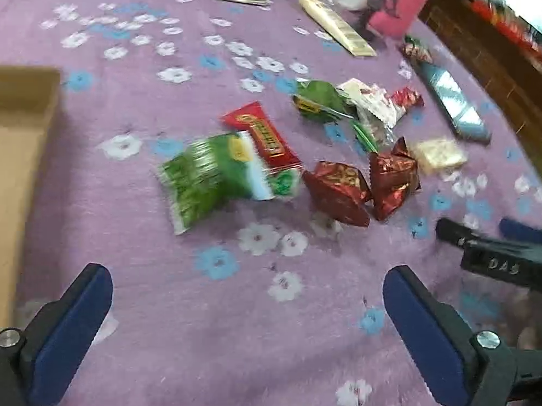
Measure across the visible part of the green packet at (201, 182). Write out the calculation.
True size ≈ 6.0 cm
Endpoints: (168, 195), (261, 159)
Size in the image = √((261 - 168)² + (195 - 159)²) = 100 px
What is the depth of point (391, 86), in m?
0.378
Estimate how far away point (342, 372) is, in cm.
15.4
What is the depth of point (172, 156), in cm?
22.2
